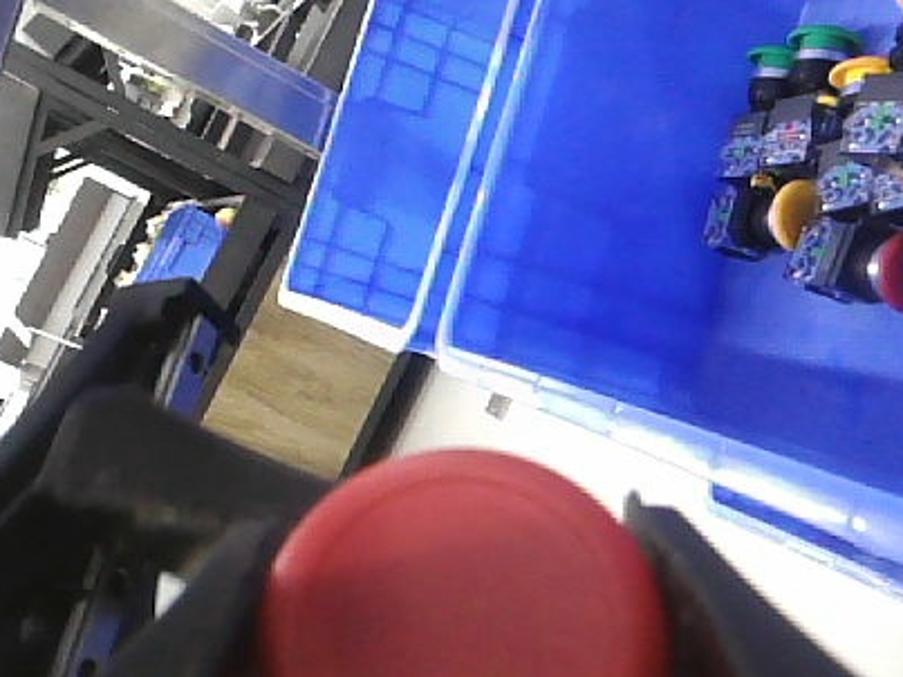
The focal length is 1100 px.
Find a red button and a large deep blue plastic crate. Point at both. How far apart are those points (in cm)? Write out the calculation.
Red button: pixel (469, 644), depth: about 9.7 cm
Large deep blue plastic crate: pixel (444, 34), depth: about 104.5 cm
Gap in the image plane: about 27.7 cm
Depth gap = 104.5 - 9.7 = 94.8 cm
Total distance = sqrt(gap in the image plane^2 + depth gap^2) = sqrt(27.7^2 + 94.8^2) = 98.8 cm
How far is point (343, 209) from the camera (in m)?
1.038
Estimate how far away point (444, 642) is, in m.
0.097
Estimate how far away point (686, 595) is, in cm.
9.4
